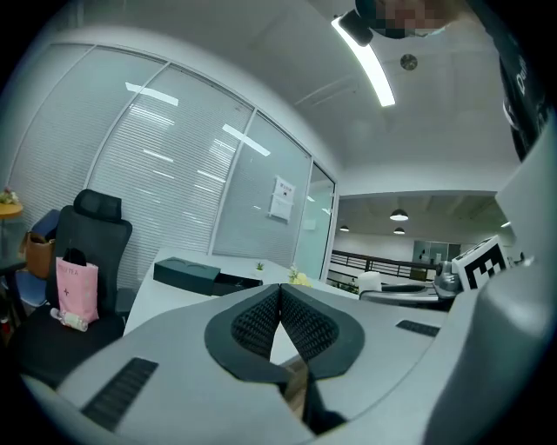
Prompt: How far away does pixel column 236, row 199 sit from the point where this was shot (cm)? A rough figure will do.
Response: 123 cm

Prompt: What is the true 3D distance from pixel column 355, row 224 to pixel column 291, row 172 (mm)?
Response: 4077 mm

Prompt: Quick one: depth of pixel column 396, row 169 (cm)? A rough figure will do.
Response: 204 cm

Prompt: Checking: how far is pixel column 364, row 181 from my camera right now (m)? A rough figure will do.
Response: 2.48 m

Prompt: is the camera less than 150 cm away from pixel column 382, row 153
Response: No

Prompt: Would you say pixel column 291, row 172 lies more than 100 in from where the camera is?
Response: No

